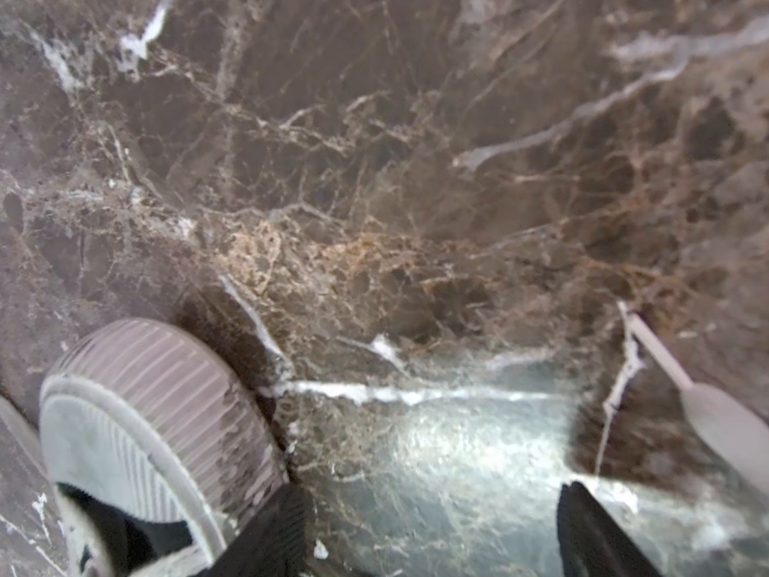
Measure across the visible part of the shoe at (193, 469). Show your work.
Physical span ≈ 8.7 cm
Edge pixels: (53, 487), (283, 459)
Apparent span = √((283 − 53)² + (487 − 459)²) = 232 px
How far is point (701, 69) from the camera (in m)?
0.074
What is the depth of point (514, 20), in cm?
8.5
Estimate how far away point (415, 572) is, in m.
0.136
